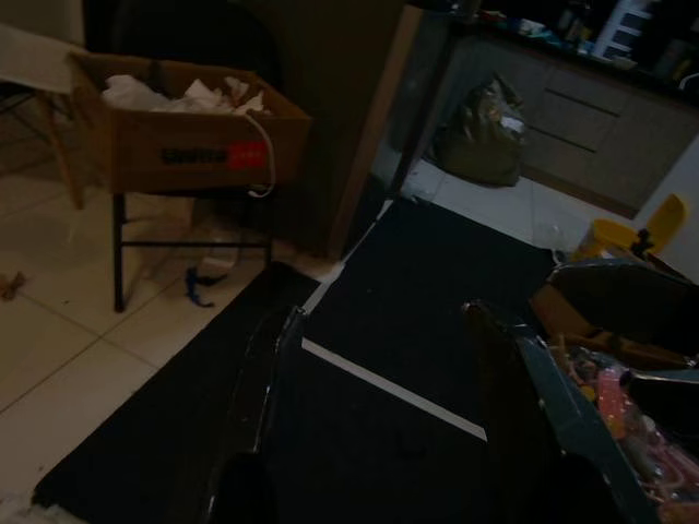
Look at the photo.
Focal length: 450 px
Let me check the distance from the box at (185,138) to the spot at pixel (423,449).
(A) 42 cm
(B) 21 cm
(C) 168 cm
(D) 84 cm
D
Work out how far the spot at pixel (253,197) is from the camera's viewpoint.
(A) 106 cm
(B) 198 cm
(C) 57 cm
A
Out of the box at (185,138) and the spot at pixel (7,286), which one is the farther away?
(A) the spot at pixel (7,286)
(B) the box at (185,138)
A
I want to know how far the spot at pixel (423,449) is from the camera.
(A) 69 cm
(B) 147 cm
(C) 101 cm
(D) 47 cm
C
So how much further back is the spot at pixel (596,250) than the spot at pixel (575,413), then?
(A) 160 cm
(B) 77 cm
A
